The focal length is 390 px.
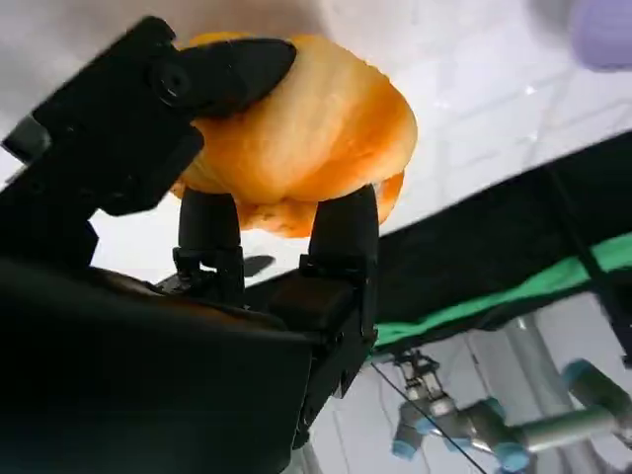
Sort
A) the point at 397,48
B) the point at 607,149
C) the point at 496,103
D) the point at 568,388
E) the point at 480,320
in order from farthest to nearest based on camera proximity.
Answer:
the point at 568,388
the point at 480,320
the point at 607,149
the point at 496,103
the point at 397,48

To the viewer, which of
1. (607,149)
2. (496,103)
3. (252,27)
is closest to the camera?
(252,27)

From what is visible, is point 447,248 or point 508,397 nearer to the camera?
point 447,248

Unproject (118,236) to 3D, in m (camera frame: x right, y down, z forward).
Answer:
(-0.147, -0.003, 0.285)

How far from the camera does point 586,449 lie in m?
1.150

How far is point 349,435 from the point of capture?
4.890 ft

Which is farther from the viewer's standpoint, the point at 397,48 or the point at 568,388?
the point at 568,388

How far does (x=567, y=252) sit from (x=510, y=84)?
603 mm

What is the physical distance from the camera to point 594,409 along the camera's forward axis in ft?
3.401

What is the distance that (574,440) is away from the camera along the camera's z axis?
1017 mm

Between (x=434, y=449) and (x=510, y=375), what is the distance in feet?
1.344

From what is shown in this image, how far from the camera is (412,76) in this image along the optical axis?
21.1 cm

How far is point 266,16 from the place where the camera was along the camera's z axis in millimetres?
149

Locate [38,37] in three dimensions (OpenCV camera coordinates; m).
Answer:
(-0.096, -0.071, 0.133)

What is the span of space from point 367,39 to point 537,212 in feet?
2.311

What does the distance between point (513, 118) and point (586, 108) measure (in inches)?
3.07

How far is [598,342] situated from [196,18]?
171.0 cm

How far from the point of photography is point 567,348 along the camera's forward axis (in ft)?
4.633

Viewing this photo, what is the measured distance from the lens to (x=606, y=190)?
27.12 inches

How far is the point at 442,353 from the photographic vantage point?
5.449 feet

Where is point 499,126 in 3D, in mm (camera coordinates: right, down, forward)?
(143, -90, 302)

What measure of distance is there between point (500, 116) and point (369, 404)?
1.415m
